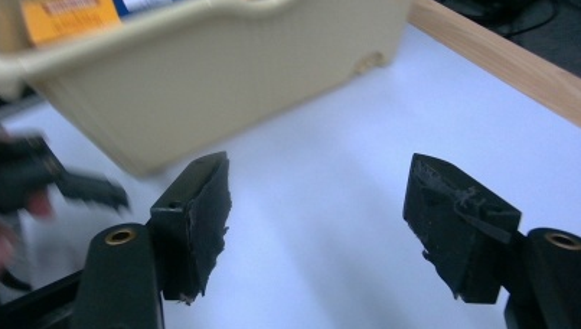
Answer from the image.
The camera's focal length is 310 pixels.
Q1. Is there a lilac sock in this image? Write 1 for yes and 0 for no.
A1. 0

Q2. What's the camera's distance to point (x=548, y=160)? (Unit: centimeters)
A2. 30.0 cm

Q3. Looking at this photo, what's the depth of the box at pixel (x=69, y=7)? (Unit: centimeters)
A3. 25.1 cm

